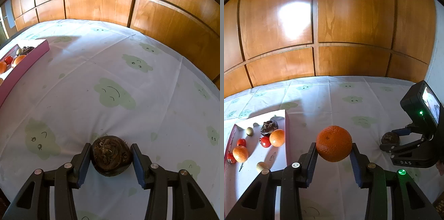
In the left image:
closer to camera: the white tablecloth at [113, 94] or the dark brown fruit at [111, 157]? The dark brown fruit
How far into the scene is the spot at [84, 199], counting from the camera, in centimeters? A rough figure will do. ~9 centimeters
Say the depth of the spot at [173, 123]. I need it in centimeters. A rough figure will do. ~14 centimeters
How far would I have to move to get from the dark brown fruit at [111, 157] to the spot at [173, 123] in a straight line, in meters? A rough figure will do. ~0.11 meters
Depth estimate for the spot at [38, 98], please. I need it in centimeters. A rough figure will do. ~14 centimeters
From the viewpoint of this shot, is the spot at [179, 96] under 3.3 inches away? No
